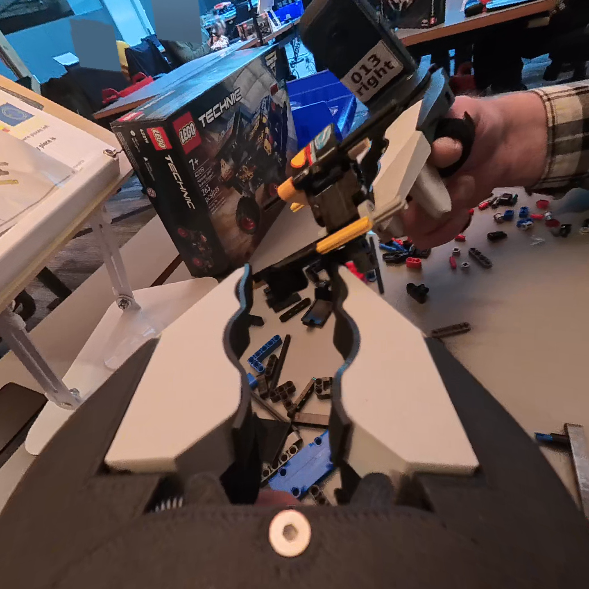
I want to know how far the spot at pixel (323, 220) is from the camera. Answer in centimeters. A rough figure will do. Answer: ~14 cm
Where along the depth axis is the spot at pixel (201, 452), counting from the camera in centimeters? A rough figure will do. Answer: ~6 cm
Distance from camera: which is greater, the spot at pixel (181, 420) or the spot at pixel (535, 68)? Answer: The spot at pixel (535, 68)
Estimate the camera's range to the spot at pixel (173, 463). Answer in centimeters. A rough figure will do. Answer: ~6 cm
Not the pixel distance, the real one: how far is the spot at pixel (201, 452) from the spot at pixel (323, 220) in centimeters? A rough figure will do. Answer: ~10 cm
What distance is there between the spot at pixel (535, 68) and the spot at pixel (181, 420) in centimeters? A rough figure will do. Answer: ~271 cm
